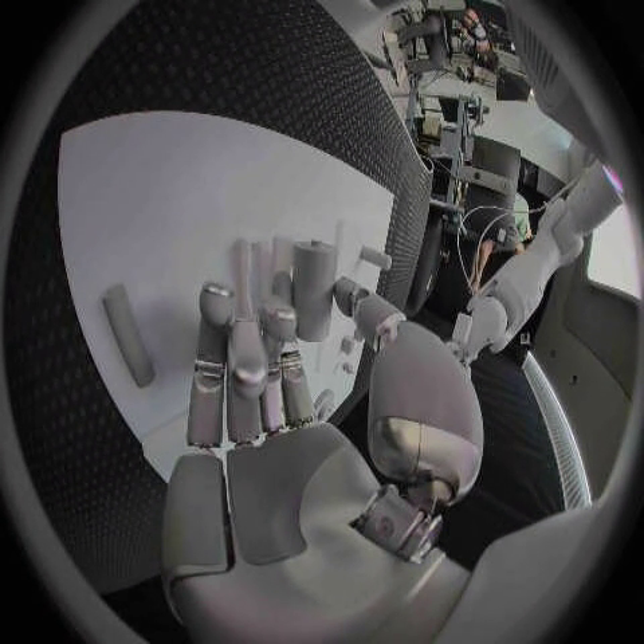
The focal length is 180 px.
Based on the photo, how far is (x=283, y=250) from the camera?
14.7 cm

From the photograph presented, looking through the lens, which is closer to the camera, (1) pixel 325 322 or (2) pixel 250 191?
(2) pixel 250 191

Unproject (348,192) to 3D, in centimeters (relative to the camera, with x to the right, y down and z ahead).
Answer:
(3.5, -11.5, 18.1)

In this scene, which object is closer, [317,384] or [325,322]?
[325,322]

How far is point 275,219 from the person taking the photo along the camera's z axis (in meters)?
0.13

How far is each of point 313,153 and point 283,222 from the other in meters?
0.06

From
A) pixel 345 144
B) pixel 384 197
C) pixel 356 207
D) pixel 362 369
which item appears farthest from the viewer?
pixel 362 369

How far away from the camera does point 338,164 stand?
0.515 ft

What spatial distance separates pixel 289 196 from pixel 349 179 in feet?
0.28

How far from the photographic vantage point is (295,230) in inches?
5.87

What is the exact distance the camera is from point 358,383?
0.49 metres

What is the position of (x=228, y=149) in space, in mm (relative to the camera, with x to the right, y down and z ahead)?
(-56, -87, 87)

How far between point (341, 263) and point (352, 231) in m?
0.04

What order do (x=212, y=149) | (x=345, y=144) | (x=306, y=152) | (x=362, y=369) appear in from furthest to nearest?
(x=362, y=369) > (x=345, y=144) > (x=306, y=152) > (x=212, y=149)

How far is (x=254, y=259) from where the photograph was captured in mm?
130

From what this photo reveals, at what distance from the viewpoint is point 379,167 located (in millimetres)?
218

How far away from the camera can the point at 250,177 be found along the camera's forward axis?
4.11 inches

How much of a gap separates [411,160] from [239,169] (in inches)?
14.57

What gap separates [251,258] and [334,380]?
10.08 inches

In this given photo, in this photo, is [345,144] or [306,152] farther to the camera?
[345,144]

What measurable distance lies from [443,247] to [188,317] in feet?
5.79

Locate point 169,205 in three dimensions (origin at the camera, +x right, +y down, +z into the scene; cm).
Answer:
(-8.3, -5.2, 7.4)

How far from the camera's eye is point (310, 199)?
14.9 cm
